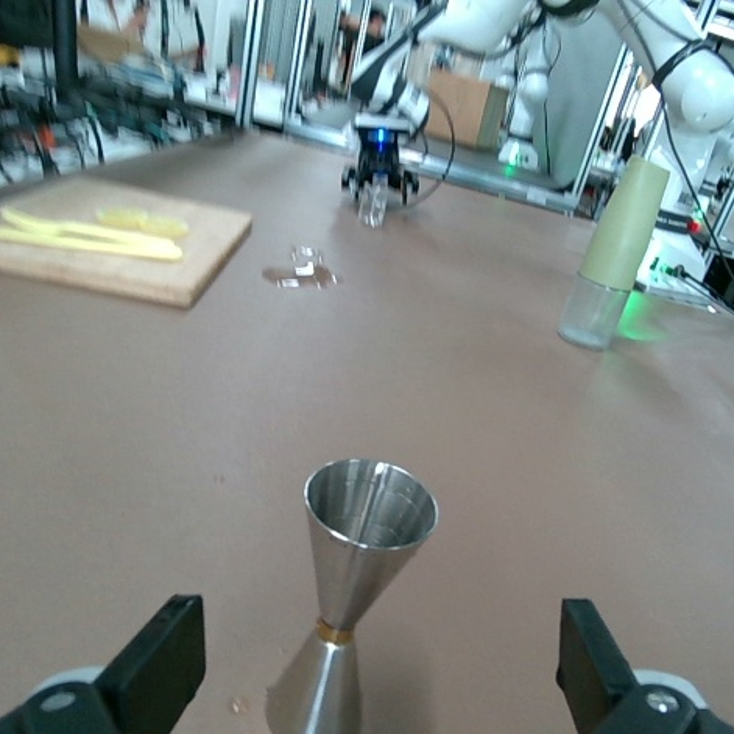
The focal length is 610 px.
the metal jigger vertical displacement from end effector boresight, wrist camera: 0.7 centimetres up.
forward reach from the fingertips to the metal jigger: 6.1 centimetres.
the metal jigger left-right offset from the jaws: 0.9 centimetres left.
